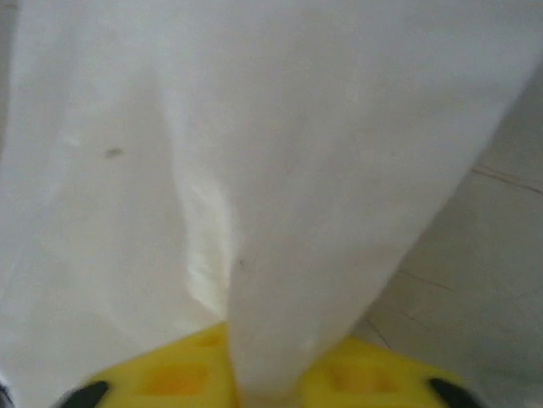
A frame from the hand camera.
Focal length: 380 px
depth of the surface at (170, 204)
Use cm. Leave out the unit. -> 12.8
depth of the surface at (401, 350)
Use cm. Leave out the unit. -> 9.5
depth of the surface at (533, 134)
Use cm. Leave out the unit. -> 7.1
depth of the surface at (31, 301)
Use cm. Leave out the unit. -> 19.0
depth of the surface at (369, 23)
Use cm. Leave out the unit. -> 8.2
